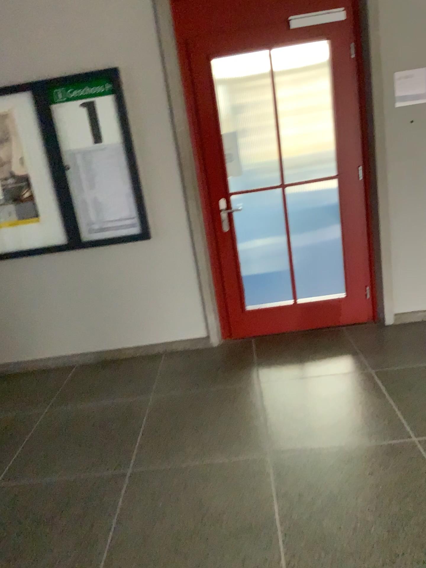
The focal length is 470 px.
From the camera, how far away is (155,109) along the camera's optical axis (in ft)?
10.2

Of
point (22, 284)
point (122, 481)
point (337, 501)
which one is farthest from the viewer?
point (22, 284)

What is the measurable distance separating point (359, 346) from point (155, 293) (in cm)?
148

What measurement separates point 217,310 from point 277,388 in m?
0.90

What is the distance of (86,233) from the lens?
3.37 meters

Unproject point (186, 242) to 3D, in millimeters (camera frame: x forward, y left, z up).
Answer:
(3373, 183, 257)

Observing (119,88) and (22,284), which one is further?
(22,284)

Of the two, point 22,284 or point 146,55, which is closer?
point 146,55

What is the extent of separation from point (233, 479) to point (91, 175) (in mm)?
2185

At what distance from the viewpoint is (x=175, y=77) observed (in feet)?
10.1

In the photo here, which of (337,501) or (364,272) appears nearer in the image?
(337,501)

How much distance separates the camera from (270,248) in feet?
11.2

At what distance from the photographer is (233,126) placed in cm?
320

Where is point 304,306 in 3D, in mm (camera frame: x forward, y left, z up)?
(3512, -685, -211)

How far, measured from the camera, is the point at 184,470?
2.21 metres

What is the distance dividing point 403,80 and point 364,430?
2.20 metres

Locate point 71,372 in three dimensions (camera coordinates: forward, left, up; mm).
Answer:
(3443, 1029, -693)

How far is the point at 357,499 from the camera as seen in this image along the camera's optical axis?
1888mm

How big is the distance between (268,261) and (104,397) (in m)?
1.47

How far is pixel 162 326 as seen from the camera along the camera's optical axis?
354 centimetres

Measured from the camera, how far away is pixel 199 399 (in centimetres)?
283

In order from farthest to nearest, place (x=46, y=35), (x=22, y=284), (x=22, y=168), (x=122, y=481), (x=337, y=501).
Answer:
(x=22, y=284) → (x=22, y=168) → (x=46, y=35) → (x=122, y=481) → (x=337, y=501)

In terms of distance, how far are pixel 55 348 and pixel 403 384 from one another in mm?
2466
